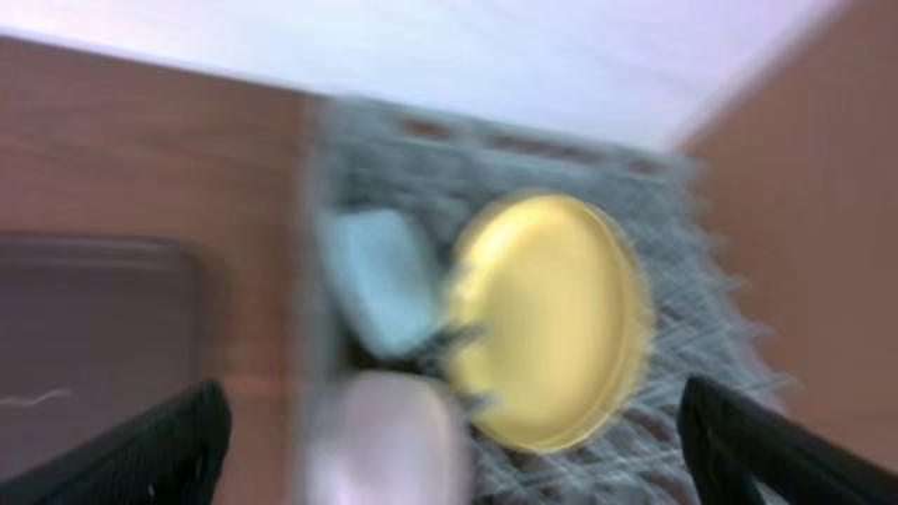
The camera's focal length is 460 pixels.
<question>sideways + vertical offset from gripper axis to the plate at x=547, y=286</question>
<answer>Right: 81 millimetres, down: 107 millimetres</answer>
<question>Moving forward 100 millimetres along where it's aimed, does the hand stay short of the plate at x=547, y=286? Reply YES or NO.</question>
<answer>YES</answer>
